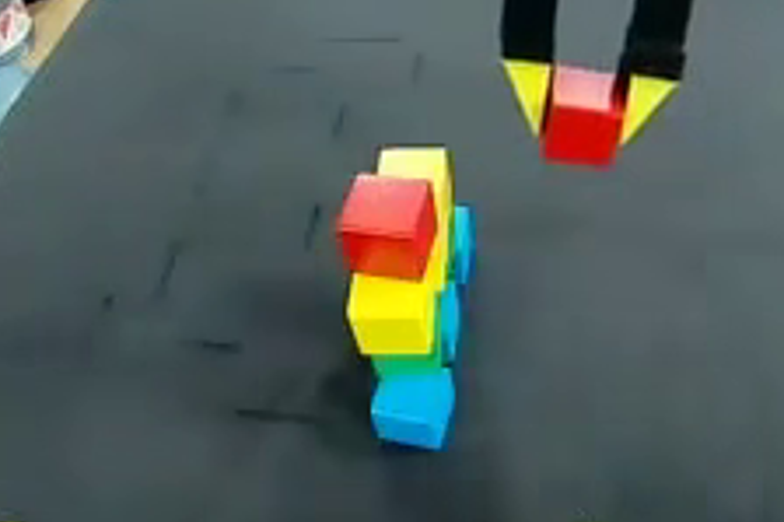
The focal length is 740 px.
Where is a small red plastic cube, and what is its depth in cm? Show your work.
Location: (386, 222)
Endpoints: (337, 222), (435, 231)
Apparent size = √((435 - 337)² + (231 - 222)²) = 98 px
Real size ≈ 3.7 cm
Depth = focal length × real size / apparent size = 740 × 3.7 / 98 = 27.9 cm
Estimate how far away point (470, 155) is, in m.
0.443
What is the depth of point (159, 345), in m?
0.414
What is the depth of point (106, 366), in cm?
41.2
